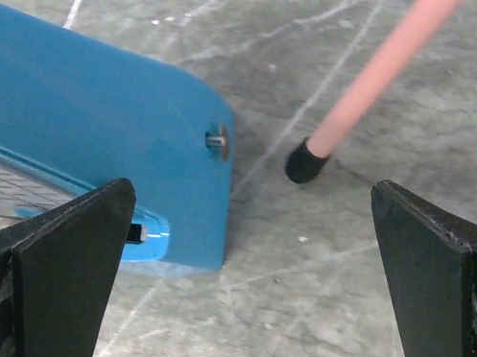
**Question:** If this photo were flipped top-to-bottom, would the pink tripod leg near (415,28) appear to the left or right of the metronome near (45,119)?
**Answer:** right

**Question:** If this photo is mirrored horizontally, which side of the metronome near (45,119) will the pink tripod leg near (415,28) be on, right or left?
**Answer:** left

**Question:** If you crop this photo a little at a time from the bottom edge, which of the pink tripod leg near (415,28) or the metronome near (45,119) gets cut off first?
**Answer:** the metronome

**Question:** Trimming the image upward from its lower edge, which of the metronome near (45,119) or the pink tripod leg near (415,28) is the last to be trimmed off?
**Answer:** the pink tripod leg

